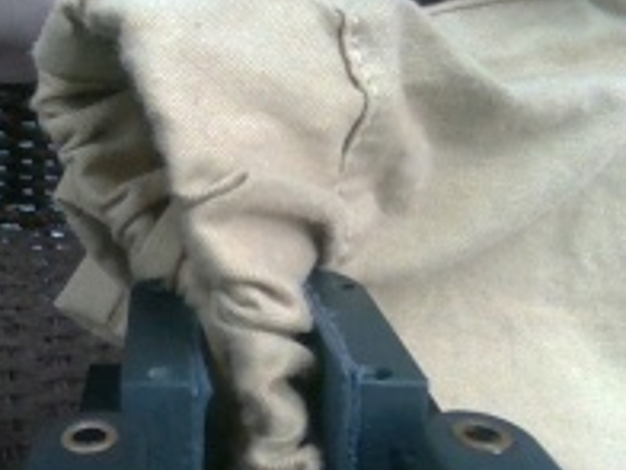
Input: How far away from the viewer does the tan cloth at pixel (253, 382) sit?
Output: The range from the camera to the tan cloth at pixel (253, 382) is 0.078 meters.
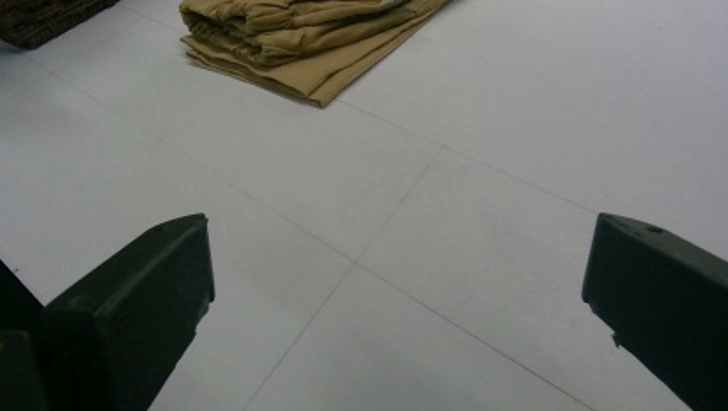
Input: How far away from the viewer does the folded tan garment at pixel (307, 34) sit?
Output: The range from the camera to the folded tan garment at pixel (307, 34) is 0.274 meters.
